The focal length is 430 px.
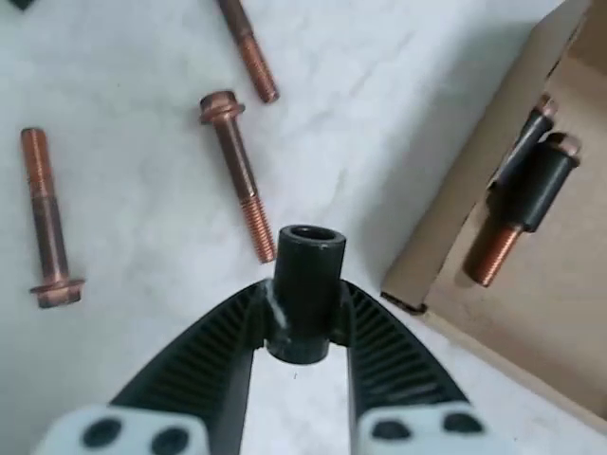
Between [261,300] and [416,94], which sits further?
[416,94]

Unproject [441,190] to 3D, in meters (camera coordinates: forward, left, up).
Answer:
(0.205, -0.062, 0.018)

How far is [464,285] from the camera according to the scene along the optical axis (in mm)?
207

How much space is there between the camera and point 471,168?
19.0 centimetres

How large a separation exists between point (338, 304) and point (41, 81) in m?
0.162

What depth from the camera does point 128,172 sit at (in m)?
0.190

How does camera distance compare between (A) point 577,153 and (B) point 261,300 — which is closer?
(B) point 261,300

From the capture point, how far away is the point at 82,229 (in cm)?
18.8

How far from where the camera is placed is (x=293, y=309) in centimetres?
12.1

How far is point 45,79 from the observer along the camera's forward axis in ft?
0.603

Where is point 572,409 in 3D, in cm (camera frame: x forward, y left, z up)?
(21.6, -13.2, -9.2)

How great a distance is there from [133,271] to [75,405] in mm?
64

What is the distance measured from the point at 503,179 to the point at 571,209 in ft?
0.142

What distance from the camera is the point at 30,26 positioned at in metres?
0.182

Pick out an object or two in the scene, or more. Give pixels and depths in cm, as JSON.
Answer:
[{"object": "black sleeve", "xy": [309, 283], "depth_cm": 12.0}, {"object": "cardboard box", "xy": [445, 247], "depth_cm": 17.0}]

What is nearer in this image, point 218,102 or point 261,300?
point 261,300

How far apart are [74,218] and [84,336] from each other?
0.171 ft

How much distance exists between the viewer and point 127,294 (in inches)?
7.56
